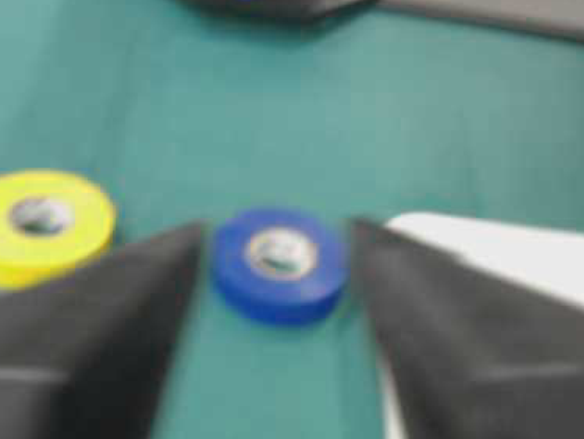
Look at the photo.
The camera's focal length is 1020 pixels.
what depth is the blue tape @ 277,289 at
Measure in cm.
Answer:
The depth is 51.5 centimeters.
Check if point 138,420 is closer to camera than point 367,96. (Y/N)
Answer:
Y
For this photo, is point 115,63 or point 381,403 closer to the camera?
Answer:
It looks like point 381,403 is nearer.
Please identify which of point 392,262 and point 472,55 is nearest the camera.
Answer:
I'd say point 392,262.
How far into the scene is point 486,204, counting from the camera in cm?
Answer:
62.8 centimeters.
